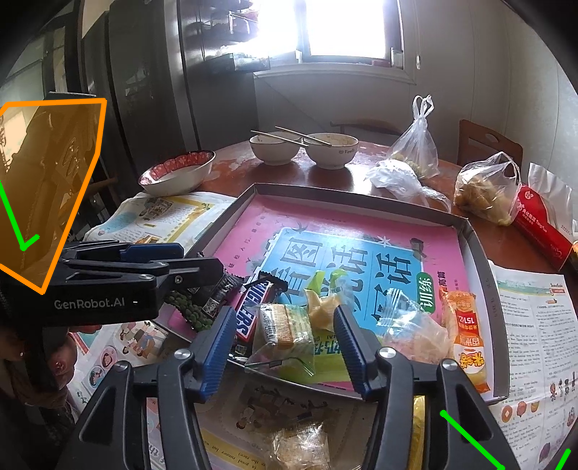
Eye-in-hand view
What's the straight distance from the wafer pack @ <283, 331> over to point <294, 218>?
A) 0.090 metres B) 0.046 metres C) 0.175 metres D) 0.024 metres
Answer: C)
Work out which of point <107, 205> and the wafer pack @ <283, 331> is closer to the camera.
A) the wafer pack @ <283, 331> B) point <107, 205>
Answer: A)
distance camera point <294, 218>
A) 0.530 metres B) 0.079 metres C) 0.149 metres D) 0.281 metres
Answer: D)
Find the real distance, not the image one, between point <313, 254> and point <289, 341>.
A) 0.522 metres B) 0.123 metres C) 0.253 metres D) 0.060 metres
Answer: B)
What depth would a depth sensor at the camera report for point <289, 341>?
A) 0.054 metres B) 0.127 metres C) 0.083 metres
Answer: B)
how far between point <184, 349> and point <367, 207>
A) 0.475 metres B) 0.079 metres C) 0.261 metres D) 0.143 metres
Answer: C)
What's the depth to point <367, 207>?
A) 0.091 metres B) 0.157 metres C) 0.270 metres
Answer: C)
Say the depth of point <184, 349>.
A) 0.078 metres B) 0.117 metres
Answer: A)
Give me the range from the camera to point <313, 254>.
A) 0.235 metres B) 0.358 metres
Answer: A)
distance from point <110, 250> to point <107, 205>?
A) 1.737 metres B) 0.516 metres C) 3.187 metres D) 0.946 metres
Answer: A)
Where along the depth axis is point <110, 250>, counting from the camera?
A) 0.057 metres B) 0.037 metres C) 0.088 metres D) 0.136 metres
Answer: D)
